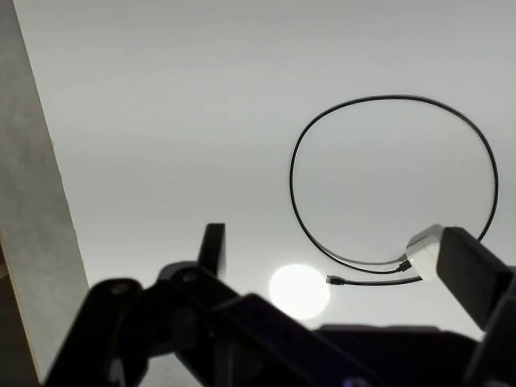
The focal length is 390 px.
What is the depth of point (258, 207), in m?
0.585
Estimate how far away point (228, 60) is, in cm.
53.6
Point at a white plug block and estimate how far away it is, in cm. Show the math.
Position in the image: (424, 250)
Opposite edges: (419, 241), (436, 274)
Span in pixels = sqrt((436 - 419)^2 + (274 - 241)^2) = 37 px
True span: about 5.0 cm
Distance from the camera = focal length * true span / span in pixels = 390 * 5.0 / 37 = 52.7 cm
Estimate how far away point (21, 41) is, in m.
0.606
